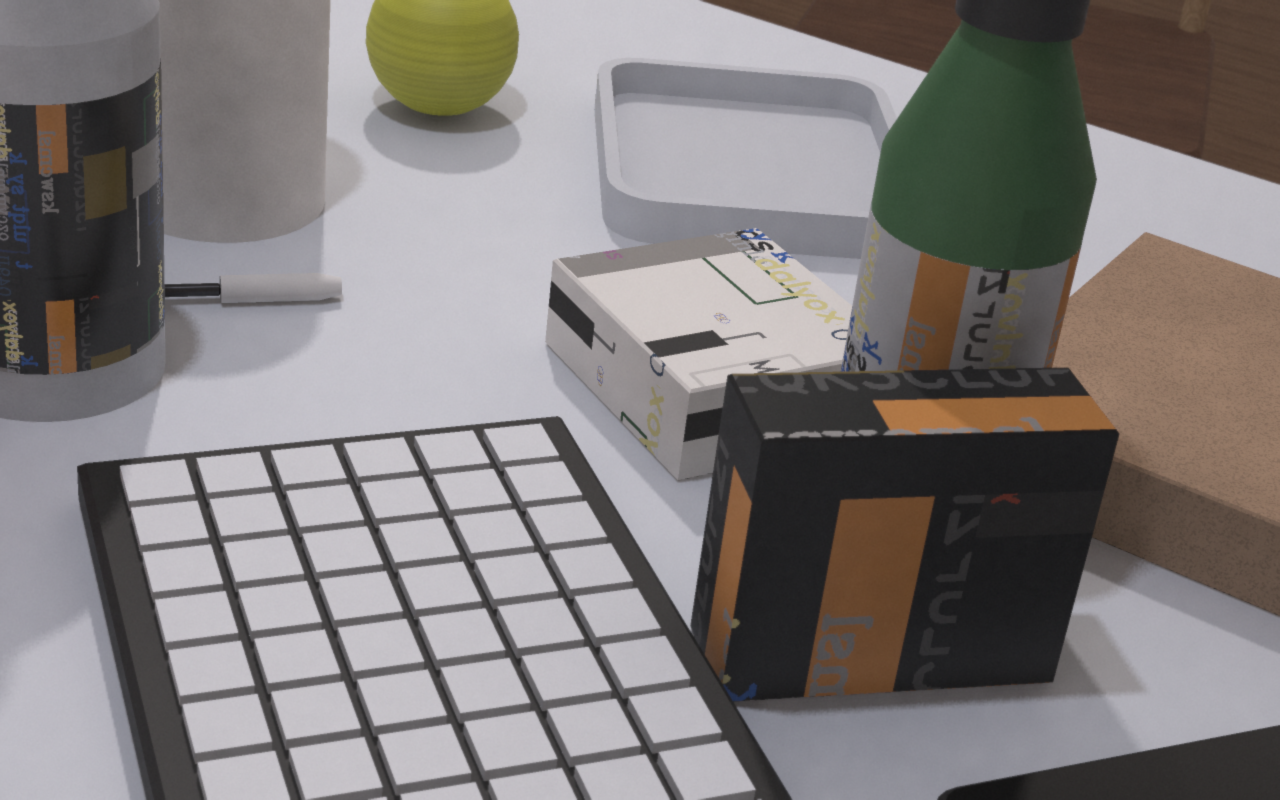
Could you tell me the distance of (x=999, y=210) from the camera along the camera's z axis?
18.29 inches

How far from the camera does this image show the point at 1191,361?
0.594 metres

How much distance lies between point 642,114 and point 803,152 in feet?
0.211

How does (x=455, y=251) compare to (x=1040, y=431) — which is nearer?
(x=1040, y=431)

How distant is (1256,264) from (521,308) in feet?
0.895

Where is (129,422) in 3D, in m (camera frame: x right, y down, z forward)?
(-0.140, 0.006, 0.554)

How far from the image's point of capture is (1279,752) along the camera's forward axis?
47.0 centimetres

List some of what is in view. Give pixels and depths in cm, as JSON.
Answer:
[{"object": "plug", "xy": [263, 288], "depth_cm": 61.4}, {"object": "tray", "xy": [738, 153], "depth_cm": 74.9}]

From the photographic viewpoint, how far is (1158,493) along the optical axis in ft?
1.763

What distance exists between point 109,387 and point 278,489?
75 mm

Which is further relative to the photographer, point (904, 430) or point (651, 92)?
point (651, 92)

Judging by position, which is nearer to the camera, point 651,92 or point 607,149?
point 607,149

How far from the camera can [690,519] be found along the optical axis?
54.2 cm

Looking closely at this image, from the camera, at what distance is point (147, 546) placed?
0.478m

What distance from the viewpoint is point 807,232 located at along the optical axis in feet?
2.245

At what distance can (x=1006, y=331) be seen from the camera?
482 millimetres

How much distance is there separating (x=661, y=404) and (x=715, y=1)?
10.147 ft

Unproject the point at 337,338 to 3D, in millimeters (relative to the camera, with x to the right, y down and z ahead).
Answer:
(-91, -18, 605)
